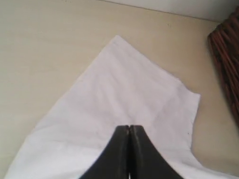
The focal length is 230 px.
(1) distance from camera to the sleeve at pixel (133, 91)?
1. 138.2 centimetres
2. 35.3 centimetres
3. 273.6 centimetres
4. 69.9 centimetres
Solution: 2.
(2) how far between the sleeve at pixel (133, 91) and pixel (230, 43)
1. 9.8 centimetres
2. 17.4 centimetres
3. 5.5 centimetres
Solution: 2.
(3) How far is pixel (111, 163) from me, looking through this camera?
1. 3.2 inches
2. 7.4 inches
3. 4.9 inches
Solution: 1.
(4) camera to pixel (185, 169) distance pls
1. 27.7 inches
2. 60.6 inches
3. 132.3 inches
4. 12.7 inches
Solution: 4.
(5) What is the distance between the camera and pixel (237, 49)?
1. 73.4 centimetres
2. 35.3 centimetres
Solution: 2.
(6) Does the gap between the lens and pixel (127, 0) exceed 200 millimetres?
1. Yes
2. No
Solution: 1.
